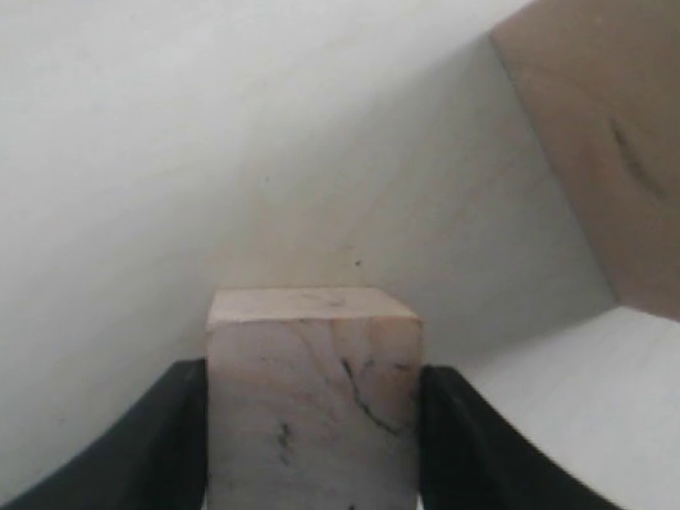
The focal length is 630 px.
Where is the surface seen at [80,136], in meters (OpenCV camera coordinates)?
(-0.060, -0.027, 0.143)

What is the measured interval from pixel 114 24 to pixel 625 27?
0.106 m

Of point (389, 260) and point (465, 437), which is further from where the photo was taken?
point (389, 260)

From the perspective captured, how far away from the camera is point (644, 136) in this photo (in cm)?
12.2

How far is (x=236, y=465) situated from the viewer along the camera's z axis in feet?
0.266

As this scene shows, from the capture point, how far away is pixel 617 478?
0.172m

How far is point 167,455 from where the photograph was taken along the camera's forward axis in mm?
89

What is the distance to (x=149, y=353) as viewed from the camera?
5.90 inches

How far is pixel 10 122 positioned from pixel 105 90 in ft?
0.073

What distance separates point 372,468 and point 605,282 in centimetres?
10.8

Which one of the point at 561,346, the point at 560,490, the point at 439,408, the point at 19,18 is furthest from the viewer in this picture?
the point at 561,346

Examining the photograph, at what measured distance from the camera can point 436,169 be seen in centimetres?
15.8

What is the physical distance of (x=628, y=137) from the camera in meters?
0.127

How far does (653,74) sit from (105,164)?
114 millimetres

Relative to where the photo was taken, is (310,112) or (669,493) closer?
(310,112)

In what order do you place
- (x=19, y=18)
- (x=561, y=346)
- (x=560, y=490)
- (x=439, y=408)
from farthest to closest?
1. (x=561, y=346)
2. (x=19, y=18)
3. (x=439, y=408)
4. (x=560, y=490)

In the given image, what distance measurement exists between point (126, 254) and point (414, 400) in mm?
76

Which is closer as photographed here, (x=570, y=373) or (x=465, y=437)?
(x=465, y=437)

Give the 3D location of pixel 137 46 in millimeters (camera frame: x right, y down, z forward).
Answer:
(-47, -48, 144)

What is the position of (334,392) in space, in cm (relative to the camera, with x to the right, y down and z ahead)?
(-0.1, 2.2, 10.3)

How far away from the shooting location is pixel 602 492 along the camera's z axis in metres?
0.172

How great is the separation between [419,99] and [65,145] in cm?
8.4

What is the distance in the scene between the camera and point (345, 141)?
0.503 ft
